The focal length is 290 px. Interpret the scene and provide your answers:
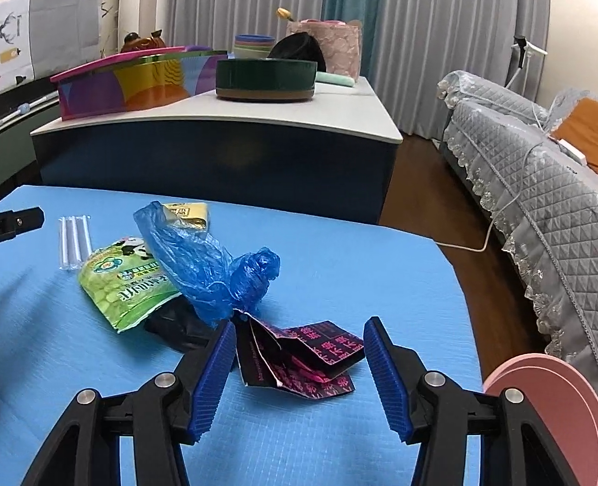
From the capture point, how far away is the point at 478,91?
3.826 ft

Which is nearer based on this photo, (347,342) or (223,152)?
(347,342)

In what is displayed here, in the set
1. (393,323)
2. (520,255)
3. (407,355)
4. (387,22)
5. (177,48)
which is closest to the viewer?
(407,355)

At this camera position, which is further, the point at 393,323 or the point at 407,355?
the point at 393,323

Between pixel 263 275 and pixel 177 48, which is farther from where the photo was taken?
pixel 177 48

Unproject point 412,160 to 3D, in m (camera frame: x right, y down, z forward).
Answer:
(0.629, -0.461, 1.452)

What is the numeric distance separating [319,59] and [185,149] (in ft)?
1.596

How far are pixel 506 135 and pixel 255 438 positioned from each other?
1100mm

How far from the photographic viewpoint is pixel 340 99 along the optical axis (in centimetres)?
41.1

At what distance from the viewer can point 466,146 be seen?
3.599ft

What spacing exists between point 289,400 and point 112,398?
111 millimetres

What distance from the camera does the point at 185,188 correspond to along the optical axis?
319mm

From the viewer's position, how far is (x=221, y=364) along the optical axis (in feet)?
0.304

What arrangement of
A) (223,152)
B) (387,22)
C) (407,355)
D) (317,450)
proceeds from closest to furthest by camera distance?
(407,355) → (317,450) → (223,152) → (387,22)

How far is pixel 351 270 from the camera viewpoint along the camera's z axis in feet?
0.804

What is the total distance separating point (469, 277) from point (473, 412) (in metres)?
0.803

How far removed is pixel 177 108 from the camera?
300mm

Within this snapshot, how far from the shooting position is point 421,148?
5.495 ft

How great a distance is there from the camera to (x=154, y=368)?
0.510 feet

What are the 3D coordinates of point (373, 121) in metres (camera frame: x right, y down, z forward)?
(0.086, -0.142, 0.302)

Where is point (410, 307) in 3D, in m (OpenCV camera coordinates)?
(0.091, 0.052, 0.215)

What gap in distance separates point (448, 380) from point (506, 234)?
890mm

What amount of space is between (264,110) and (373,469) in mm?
334
